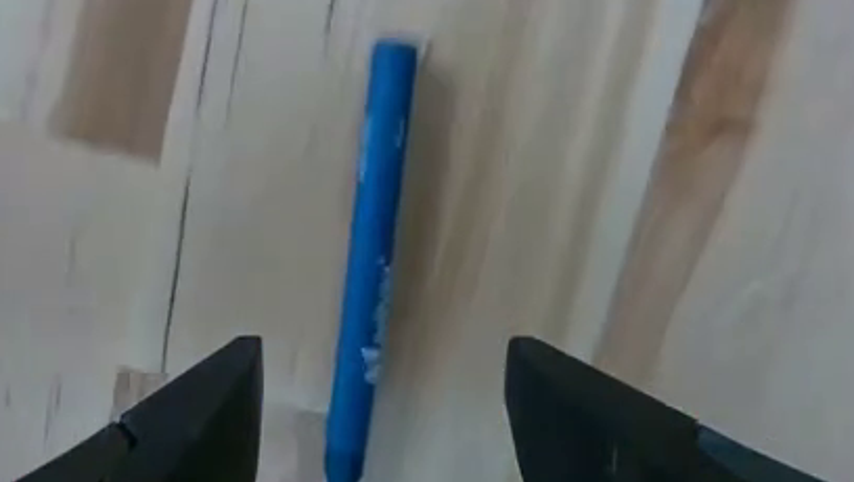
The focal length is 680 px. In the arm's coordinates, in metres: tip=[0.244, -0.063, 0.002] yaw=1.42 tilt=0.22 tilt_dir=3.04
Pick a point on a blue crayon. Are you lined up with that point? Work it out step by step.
Blue crayon: at (373, 248)
Going straight down, the gripper lands at: (391, 345)
Offset right in the picture ≈ -0.004 m
Offset up in the picture ≈ 0.019 m
Picture right, in the arm's axes = (cos(yaw), sin(yaw)) = (cos(1.42), sin(1.42)) = (0.150, 0.989)
Picture up, in the arm's axes = (-sin(yaw), cos(yaw)) = (-0.989, 0.150)
Move = offset right × picture right + offset up × picture up = -0.004 × (0.150, 0.989) + 0.019 × (-0.989, 0.150) = (-0.019, -0.001) m
New position = tip + move = (0.244, -0.063) + (-0.019, -0.001) = (0.225, -0.064) m
Distance to move = √((-0.019)² + (-0.001)²) = 0.019 m
Lined up (within 0.02 m)? 0.019 < 0.02, so yes
